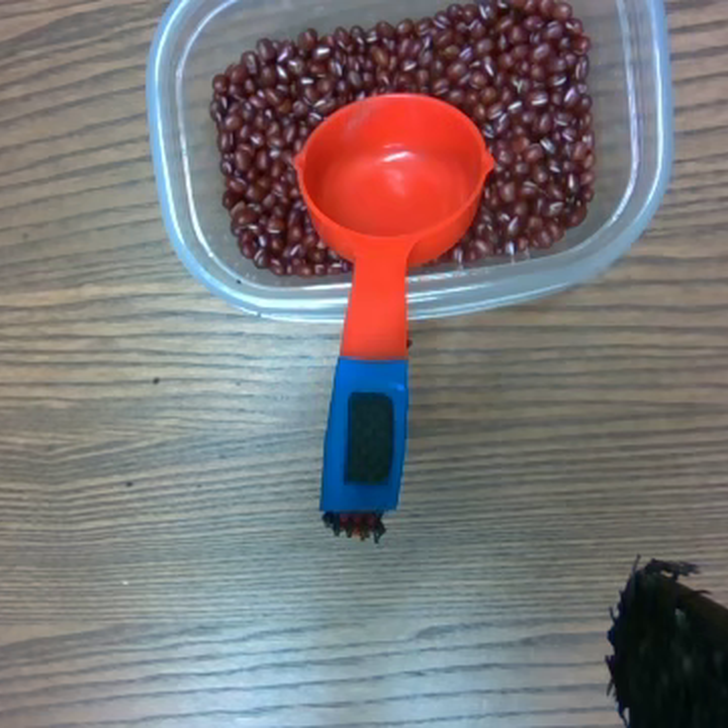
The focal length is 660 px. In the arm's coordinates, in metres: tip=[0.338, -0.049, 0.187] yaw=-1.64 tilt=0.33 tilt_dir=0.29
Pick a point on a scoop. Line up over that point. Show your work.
Scoop: pixel (393, 183)
Where the gripper would land: (343, 442)
Error right in the picture ≈ 0.013 m
Error up in the picture ≈ 0.082 m
Picture right, in the arm's axes = (cos(yaw), sin(yaw)) = (cos(-1.64), sin(-1.64)) = (-0.069, -0.998)
Picture up, in the arm's axes = (-sin(yaw), cos(yaw)) = (0.998, -0.069)
Move = error right × picture right + error up × picture up = 0.013 × (-0.069, -0.998) + 0.082 × (0.998, -0.069) = (0.081, -0.019) m
New position = tip + move = (0.338, -0.049) + (0.081, -0.019) = (0.419, -0.068) m
Distance to move = √(0.081² + (-0.019)²) = 0.083 m
Lined up to begin with (within 0.02 m)? 0.083 ≥ 0.02, so no
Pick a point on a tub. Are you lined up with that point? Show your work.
Tub: pixel (191, 255)
Where the gripper would land: (343, 442)
Error right in the picture ≈ -0.052 m
Error up in the picture ≈ 0.054 m
Picture right, in the arm's axes = (cos(yaw), sin(yaw)) = (cos(-1.64), sin(-1.64)) = (-0.069, -0.998)
Picture up, in the arm's axes = (-sin(yaw), cos(yaw)) = (0.998, -0.069)
Move = error right × picture right + error up × picture up = -0.052 × (-0.069, -0.998) + 0.054 × (0.998, -0.069) = (0.057, 0.048) m
New position = tip + move = (0.338, -0.049) + (0.057, 0.048) = (0.395, -0.001) m
Distance to move = √(0.057² + 0.048²) = 0.075 m
Lined up (within 0.02 m)? 0.075 ≥ 0.02, so no
